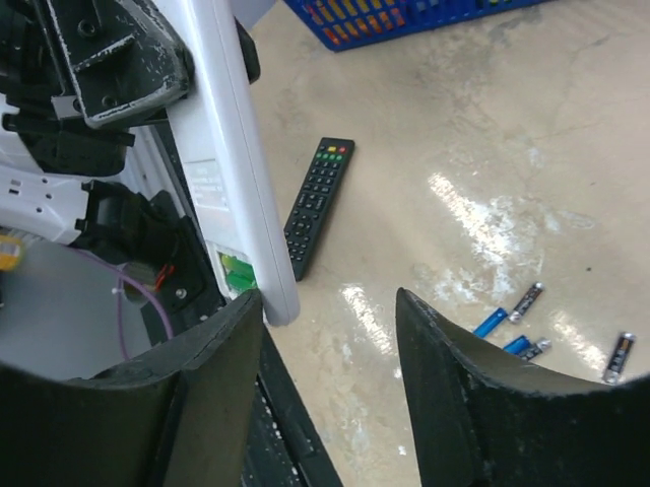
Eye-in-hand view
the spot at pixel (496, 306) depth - 36.9 cm.
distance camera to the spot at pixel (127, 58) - 15.0 cm.
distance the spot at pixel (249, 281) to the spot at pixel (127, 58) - 9.7 cm.
